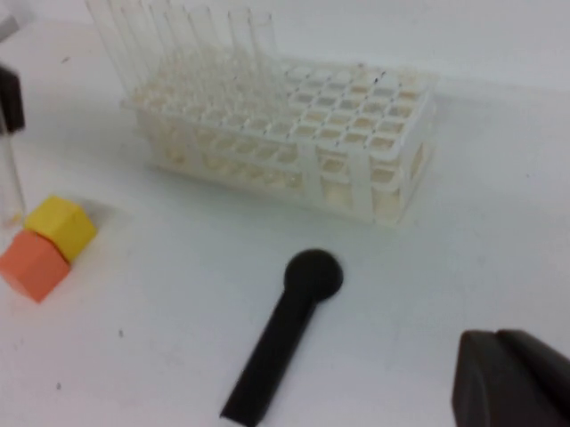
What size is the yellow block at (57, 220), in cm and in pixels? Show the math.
True span ≈ 4.6 cm
Edges: (39, 206), (86, 243)
Apparent span = √((86 - 39)² + (243 - 206)²) = 60 px
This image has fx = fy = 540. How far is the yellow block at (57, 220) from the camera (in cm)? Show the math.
Depth = focal length × true span / apparent span = 540 × 4.6 / 60 = 41.4 cm
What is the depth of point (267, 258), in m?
0.404
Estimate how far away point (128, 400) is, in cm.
35.1
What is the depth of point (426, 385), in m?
0.325
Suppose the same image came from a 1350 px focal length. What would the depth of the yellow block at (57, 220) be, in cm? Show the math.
Depth = focal length × true span / apparent span = 1350 × 4.6 / 60 = 103.5 cm
